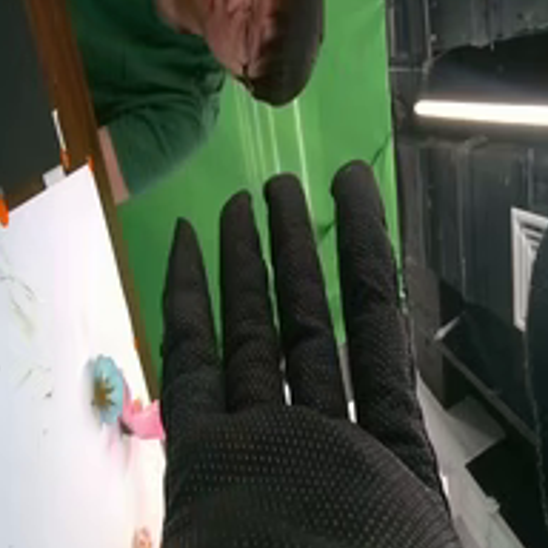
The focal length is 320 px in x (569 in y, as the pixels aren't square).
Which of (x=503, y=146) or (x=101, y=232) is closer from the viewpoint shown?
(x=101, y=232)

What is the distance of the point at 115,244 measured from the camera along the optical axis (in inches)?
18.76

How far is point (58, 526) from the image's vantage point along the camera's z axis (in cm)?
25.3

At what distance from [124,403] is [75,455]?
3.46 inches

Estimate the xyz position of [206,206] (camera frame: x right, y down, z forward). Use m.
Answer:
(-0.310, -0.176, 1.510)

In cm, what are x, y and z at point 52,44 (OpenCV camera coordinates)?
(-26.3, -15.4, 38.7)

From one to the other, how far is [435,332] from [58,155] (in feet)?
13.558

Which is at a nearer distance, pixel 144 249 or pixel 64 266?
pixel 64 266

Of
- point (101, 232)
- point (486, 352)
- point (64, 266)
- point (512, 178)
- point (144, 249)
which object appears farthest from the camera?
point (486, 352)

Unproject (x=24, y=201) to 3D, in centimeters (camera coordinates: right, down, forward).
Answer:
(-21.2, -3.5, 27.9)

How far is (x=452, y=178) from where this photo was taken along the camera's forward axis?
2.921 metres

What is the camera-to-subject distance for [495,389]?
10.200ft

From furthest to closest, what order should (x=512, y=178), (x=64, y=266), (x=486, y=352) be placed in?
(x=486, y=352), (x=512, y=178), (x=64, y=266)

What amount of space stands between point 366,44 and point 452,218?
75.75 inches

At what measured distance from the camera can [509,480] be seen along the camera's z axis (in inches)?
118.98

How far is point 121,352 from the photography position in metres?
0.426

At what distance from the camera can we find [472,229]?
110.06 inches

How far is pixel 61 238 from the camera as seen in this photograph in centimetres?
32.7

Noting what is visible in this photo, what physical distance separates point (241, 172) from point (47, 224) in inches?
49.10

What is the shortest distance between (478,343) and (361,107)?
252.3 cm

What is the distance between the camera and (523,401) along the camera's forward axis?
110.76 inches

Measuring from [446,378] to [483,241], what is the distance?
4.904 feet
